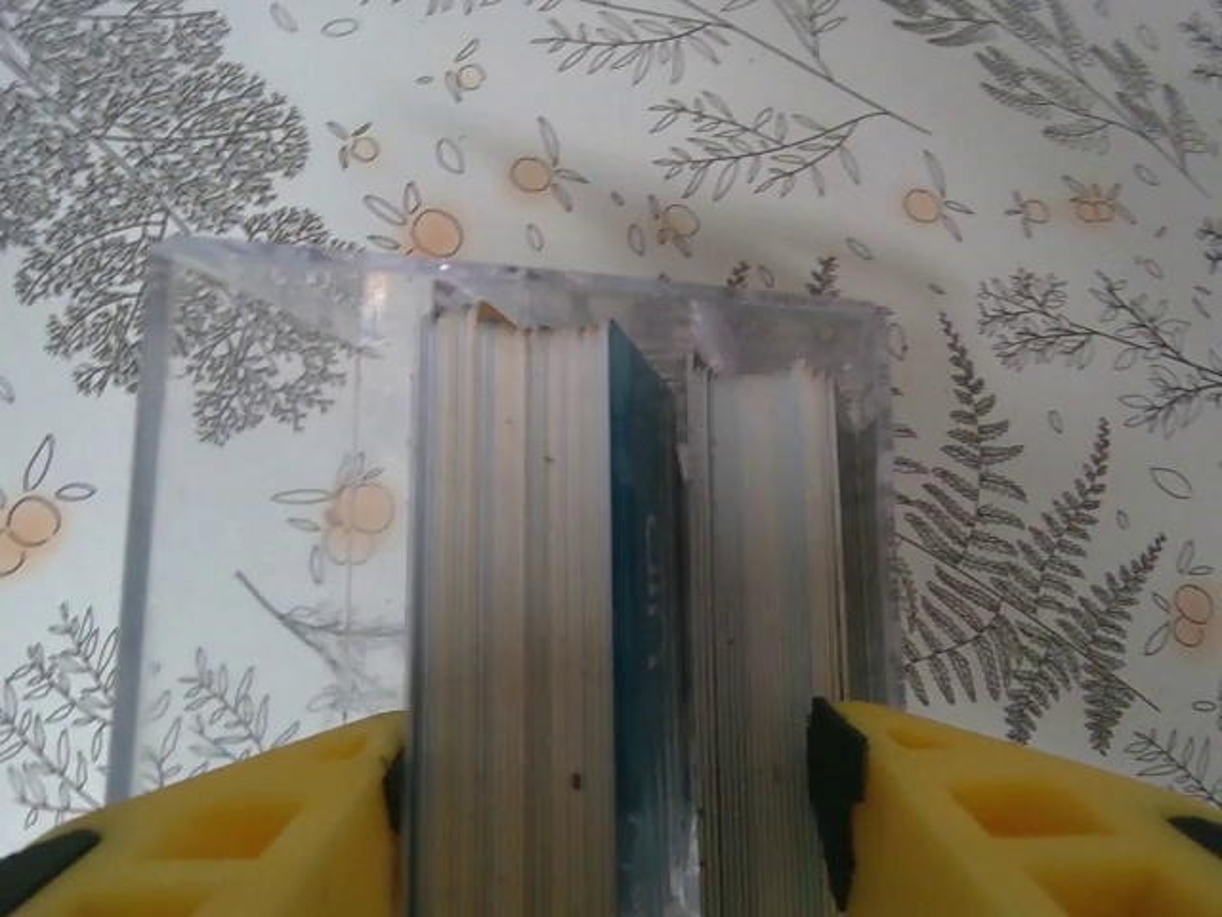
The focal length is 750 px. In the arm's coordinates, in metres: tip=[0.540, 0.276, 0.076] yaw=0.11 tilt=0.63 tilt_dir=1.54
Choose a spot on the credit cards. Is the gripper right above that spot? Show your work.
Credit cards: pixel (556, 612)
Spot straight below the gripper: (626, 742)
Offset right in the image: about -0.009 m
Offset up in the image: about 0.017 m
Image right, in the arm's axes = (cos(yaw), sin(yaw)) = (cos(0.11), sin(0.11)) = (0.994, 0.110)
Image up, in the arm's axes = (-sin(yaw), cos(yaw)) = (-0.110, 0.994)
Move = offset right * image right + offset up * image up = -0.009 * (0.994, 0.110) + 0.017 * (-0.110, 0.994) = (-0.011, 0.016) m
Target = tip + move = (0.540, 0.276) + (-0.011, 0.016) = (0.529, 0.292) m
Length of the move = sqrt((-0.011)^2 + 0.016^2) = 0.019 m
Lined up (within 0.02 m)? 0.019 < 0.02, so yes
